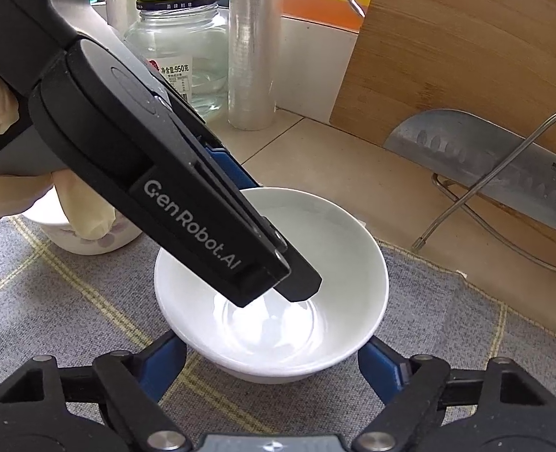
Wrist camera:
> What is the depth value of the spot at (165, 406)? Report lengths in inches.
6.1 inches.
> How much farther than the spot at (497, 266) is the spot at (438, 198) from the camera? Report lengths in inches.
2.1 inches.
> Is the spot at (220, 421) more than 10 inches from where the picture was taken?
Nope.
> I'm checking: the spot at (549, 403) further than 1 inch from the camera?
Yep.
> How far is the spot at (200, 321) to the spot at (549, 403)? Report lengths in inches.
5.0 inches.
